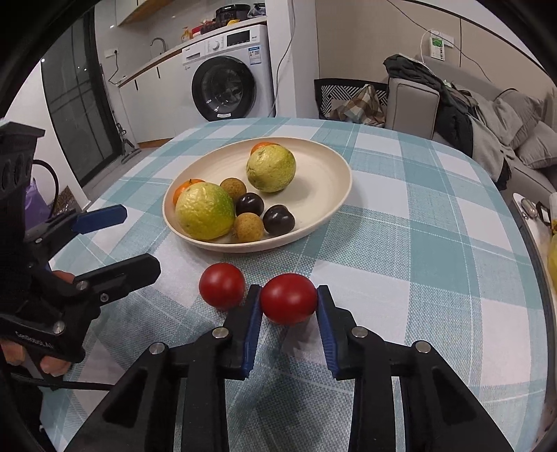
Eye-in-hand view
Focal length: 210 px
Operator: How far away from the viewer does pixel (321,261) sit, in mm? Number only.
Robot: 163
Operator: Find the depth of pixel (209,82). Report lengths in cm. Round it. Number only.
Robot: 102
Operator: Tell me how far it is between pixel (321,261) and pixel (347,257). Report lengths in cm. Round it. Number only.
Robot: 2
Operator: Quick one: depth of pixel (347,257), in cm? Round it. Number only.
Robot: 16
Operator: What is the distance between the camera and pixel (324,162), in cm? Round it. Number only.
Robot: 24
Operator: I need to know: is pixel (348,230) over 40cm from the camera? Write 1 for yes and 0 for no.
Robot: 0
